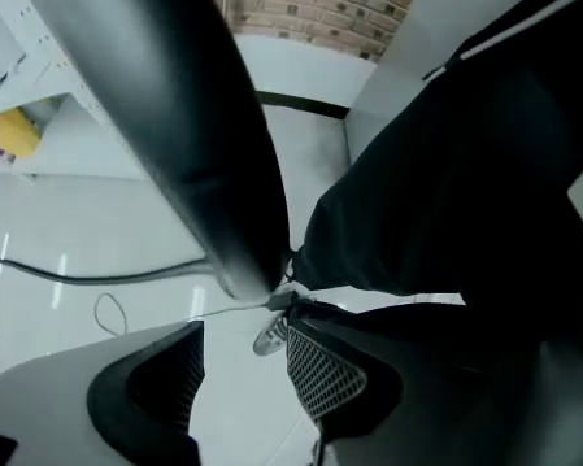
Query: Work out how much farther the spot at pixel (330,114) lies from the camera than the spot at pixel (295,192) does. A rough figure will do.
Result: Around 19 cm.
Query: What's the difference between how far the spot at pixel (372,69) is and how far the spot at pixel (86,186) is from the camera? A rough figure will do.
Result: Around 18 cm.
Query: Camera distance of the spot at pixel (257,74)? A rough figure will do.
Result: Around 82 cm.
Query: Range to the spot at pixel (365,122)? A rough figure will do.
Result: Around 89 cm.
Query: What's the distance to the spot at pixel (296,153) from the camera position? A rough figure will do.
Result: Around 95 cm.
